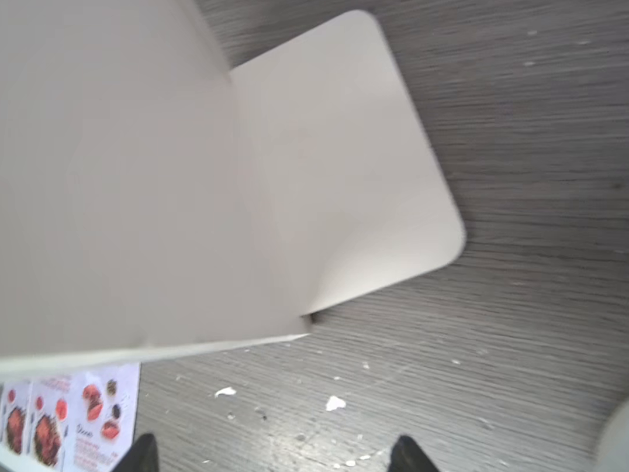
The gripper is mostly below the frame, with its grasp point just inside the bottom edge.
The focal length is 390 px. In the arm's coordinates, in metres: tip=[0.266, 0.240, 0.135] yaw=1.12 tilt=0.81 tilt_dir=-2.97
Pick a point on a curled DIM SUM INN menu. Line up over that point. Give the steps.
Curled DIM SUM INN menu: pixel (68, 417)
Going straight down, the gripper lands at: (413, 376)
Offset right in the image ≈ -0.278 m
Offset up in the image ≈ -0.055 m
Image right, in the arm's axes = (cos(yaw), sin(yaw)) = (cos(1.12), sin(1.12)) = (0.436, 0.900)
Image up, in the arm's axes = (-sin(yaw), cos(yaw)) = (-0.900, 0.436)
Move = offset right × image right + offset up × image up = -0.278 × (0.436, 0.900) + (-0.055) × (-0.900, 0.436) = (-0.072, -0.274) m
New position = tip + move = (0.266, 0.240) + (-0.072, -0.274) = (0.194, -0.034) m
Distance to move = √((-0.072)² + (-0.274)²) = 0.283 m
Lined up before the move (within 0.02 m)? 0.283 ≥ 0.02, so no
